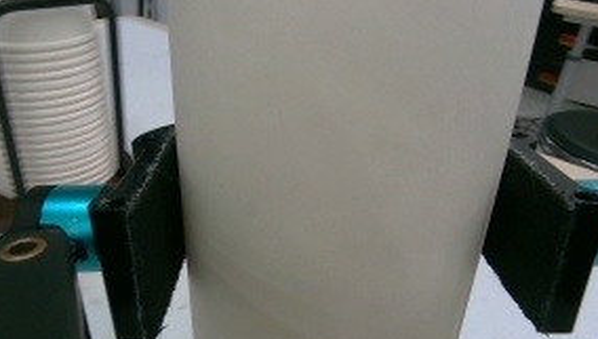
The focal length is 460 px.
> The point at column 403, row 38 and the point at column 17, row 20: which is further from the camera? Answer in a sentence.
I think the point at column 17, row 20.
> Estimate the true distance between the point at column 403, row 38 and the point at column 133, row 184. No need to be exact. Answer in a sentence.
The distance is about 5 cm.
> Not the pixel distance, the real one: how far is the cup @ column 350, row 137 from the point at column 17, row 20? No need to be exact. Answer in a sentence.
That's roughly 23 cm.
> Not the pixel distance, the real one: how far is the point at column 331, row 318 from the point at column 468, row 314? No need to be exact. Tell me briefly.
Roughly 19 cm in a straight line.
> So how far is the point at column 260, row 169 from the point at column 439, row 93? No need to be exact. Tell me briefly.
3 cm
